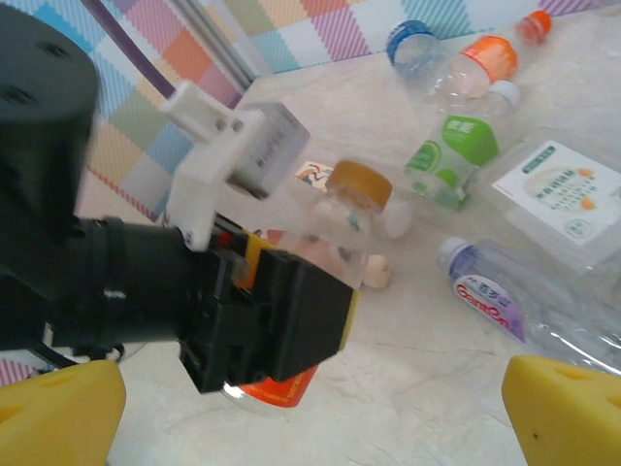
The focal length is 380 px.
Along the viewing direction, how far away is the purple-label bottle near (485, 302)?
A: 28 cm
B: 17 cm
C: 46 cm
A
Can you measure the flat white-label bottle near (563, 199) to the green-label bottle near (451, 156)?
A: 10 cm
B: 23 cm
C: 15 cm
A
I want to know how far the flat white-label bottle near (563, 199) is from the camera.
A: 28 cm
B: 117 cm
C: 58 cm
A
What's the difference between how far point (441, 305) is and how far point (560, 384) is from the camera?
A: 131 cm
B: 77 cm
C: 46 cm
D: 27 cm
D
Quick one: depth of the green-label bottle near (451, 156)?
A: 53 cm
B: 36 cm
B
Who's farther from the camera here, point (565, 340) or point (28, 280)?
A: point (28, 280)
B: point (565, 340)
B
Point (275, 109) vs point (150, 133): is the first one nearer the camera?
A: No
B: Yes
B
